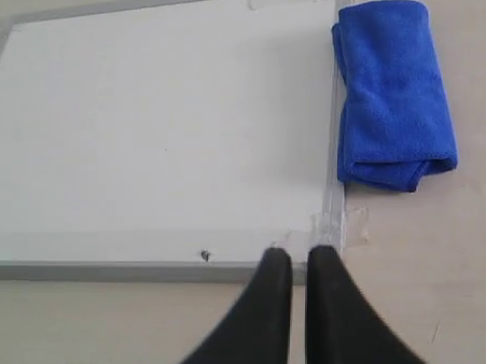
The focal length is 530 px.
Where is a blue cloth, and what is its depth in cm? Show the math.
Location: (393, 93)
Edge pixels: (345, 97), (446, 93)
Size in the image = √((446 - 345)² + (97 - 93)²) = 101 px
Physical size ≈ 7.9 cm
Depth = focal length · physical size / size in the image = 530 · 7.9 / 101 = 41.5 cm
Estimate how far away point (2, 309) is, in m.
0.446
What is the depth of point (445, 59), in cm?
45.3
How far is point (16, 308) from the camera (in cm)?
44.3
